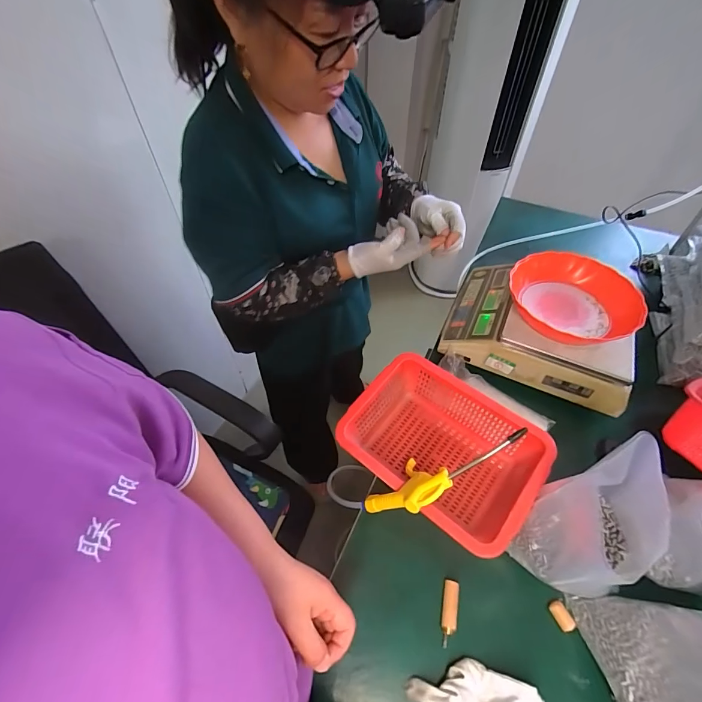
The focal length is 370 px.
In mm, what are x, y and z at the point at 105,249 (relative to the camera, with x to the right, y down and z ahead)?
(-802, -332, 1193)

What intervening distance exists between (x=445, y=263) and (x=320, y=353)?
1.14 metres

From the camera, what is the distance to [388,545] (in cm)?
53.0

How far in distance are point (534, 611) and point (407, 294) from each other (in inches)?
63.41

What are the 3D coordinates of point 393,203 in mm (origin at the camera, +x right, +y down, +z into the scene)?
(81, -281, 698)

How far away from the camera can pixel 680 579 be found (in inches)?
16.92

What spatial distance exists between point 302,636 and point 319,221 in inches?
20.35

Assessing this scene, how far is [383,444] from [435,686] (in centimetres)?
29.6

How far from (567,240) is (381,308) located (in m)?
1.22

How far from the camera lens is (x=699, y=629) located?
37.8cm

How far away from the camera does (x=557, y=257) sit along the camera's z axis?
0.68 metres

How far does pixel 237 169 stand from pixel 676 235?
1037mm

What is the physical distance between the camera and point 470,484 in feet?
1.84

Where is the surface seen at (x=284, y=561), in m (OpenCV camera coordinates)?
(-0.064, 0.203, 0.352)

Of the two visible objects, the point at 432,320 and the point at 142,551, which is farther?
the point at 432,320

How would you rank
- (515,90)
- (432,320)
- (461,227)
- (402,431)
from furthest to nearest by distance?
(432,320) → (515,90) → (402,431) → (461,227)

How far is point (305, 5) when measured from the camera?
0.37m

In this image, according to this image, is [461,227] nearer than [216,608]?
No

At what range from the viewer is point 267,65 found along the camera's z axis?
444mm

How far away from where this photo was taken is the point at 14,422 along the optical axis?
167 mm

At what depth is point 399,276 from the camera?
193.9cm

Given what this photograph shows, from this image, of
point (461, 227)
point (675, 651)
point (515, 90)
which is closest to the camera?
point (675, 651)

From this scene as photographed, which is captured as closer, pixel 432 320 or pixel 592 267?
pixel 592 267
